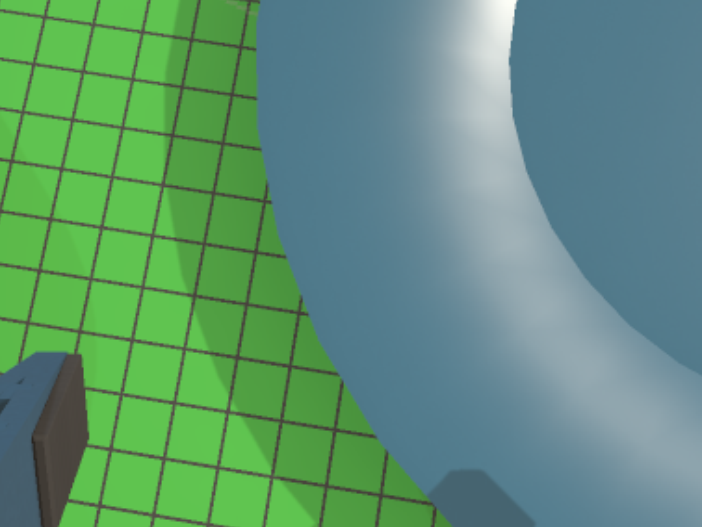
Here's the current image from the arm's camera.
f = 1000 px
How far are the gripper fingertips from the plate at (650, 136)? 8 centimetres
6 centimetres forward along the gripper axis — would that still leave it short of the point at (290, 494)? No
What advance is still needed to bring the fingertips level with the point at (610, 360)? 4 centimetres
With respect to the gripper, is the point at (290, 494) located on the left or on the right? Left
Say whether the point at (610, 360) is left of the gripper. No
